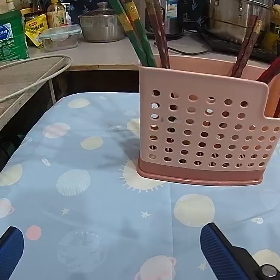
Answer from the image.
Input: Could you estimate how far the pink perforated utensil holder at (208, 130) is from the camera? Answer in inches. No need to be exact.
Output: 9 inches
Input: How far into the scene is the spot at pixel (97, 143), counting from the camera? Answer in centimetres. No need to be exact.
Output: 34 centimetres
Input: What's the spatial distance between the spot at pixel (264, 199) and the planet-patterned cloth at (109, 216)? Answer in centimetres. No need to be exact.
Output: 21 centimetres
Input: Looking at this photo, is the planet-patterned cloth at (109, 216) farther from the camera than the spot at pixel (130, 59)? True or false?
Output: False
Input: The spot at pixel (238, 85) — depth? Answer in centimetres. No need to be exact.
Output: 20 centimetres
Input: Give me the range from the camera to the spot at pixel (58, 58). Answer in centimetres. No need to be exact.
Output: 52 centimetres
